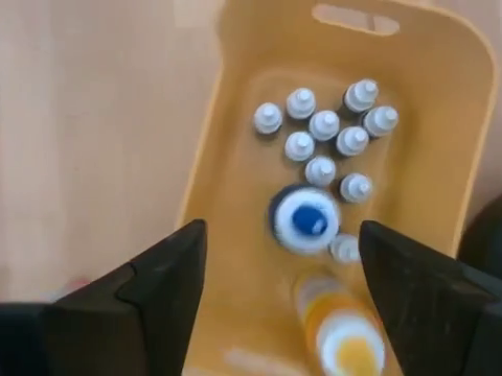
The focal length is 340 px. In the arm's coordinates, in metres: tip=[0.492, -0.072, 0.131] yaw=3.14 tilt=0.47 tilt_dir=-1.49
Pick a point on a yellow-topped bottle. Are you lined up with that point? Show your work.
Yellow-topped bottle: pixel (343, 335)
Spot straight below the gripper: (275, 239)
Gap right in the image ≈ 0.028 m
Gap up in the image ≈ -0.040 m
Image right, in the arm's axes = (cos(yaw), sin(yaw)) = (cos(3.14), sin(3.14)) = (-1.000, 0.002)
Image up, in the arm's axes = (-sin(yaw), cos(yaw)) = (-0.002, -1.000)
Move = gap right · image right + gap up · image up = 0.028 · (-1.000, 0.002) + (-0.040) · (-0.002, -1.000) = (-0.028, 0.040) m
Goal = tip + move = (0.492, -0.072) + (-0.028, 0.040) = (0.464, -0.032) m
Distance to move = √((-0.028)² + 0.040²) = 0.049 m
Lined up (within 0.02 m)? 0.049 ≥ 0.02, so no
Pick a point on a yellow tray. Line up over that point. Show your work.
Yellow tray: pixel (289, 51)
Spot straight below the gripper: (275, 239)
Gap right in the image ≈ 0.012 m
Gap up in the image ≈ 0.119 m
Image right, in the arm's axes = (cos(yaw), sin(yaw)) = (cos(3.14), sin(3.14)) = (-1.000, 0.002)
Image up, in the arm's axes = (-sin(yaw), cos(yaw)) = (-0.002, -1.000)
Move = gap right · image right + gap up · image up = 0.012 · (-1.000, 0.002) + 0.119 · (-0.002, -1.000) = (-0.012, -0.119) m
Goal = tip + move = (0.492, -0.072) + (-0.012, -0.119) = (0.480, -0.191) m
Distance to move = √((-0.012)² + (-0.119)²) = 0.120 m
Already lined up (within 0.02 m)? 0.120 ≥ 0.02, so no
